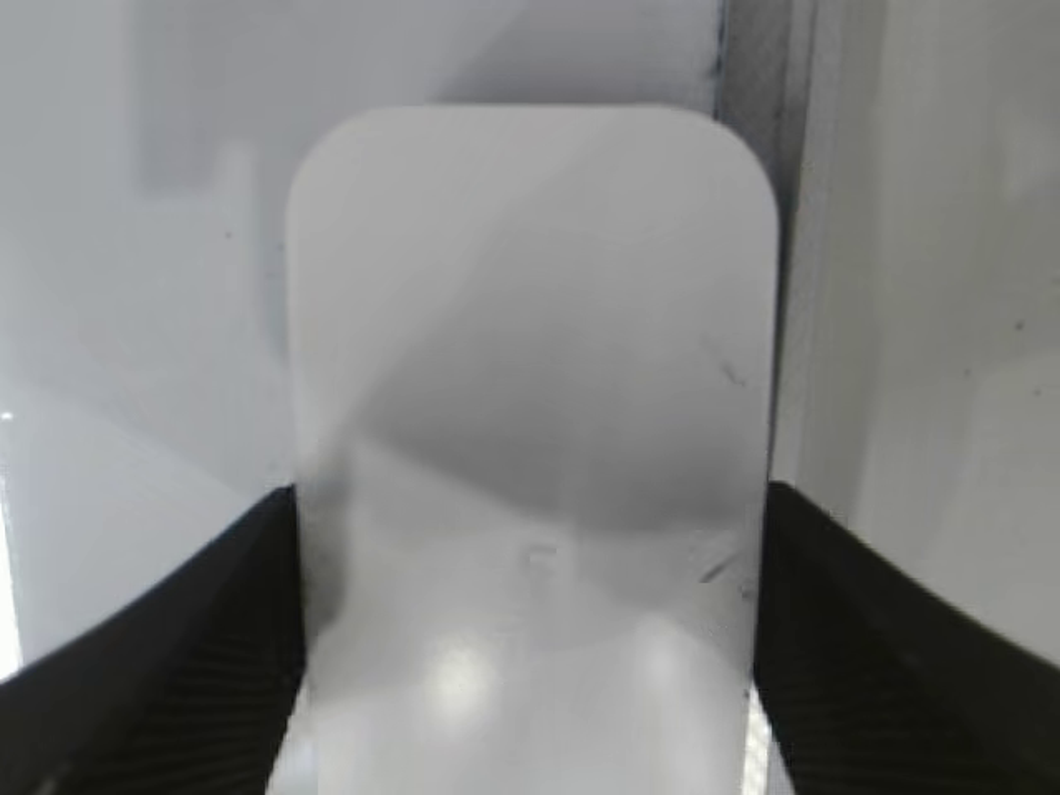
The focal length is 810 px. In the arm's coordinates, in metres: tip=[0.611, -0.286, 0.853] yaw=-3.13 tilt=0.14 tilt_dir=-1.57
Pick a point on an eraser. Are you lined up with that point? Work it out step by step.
Eraser: pixel (532, 448)
Where the gripper would land: (525, 537)
Gap right in the image ~ 0.000 m
Gap up in the image ~ 0.020 m
Image right, in the arm's axes = (cos(yaw), sin(yaw)) = (cos(-3.13), sin(-3.13)) = (-1.000, -0.012)
Image up, in the arm's axes = (-sin(yaw), cos(yaw)) = (0.012, -1.000)
Move = gap right * image right + gap up * image up = 0.000 * (-1.000, -0.012) + 0.020 * (0.012, -1.000) = (0.000, -0.020) m
Goal = tip + move = (0.611, -0.286) + (0.000, -0.020) = (0.611, -0.306) m
Distance to move = sqrt(0.000**2 + (-0.020)**2) = 0.02000 m
Lined up (within 0.02 m)? 0.02000 >= 0.02, so no
